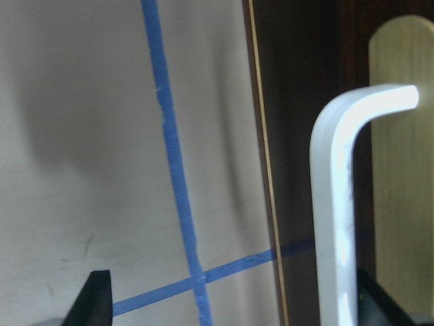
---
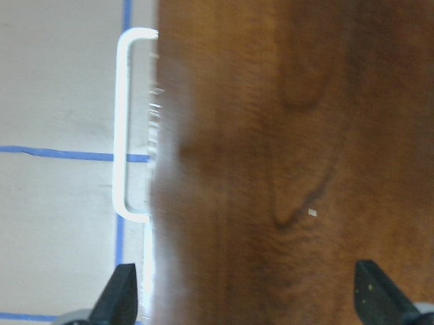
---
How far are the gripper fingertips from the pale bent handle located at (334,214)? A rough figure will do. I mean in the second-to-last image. The fingertips are 58 mm from the pale bent handle located at (334,214).
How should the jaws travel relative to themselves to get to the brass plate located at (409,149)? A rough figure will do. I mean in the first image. Travel 65 mm to the right, 57 mm up and 18 mm back.
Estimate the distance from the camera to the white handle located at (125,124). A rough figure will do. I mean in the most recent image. It's 461 mm away.
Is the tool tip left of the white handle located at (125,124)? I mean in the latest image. Nope
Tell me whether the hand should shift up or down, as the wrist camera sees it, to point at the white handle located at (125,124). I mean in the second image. It has to go up to point at the white handle located at (125,124).
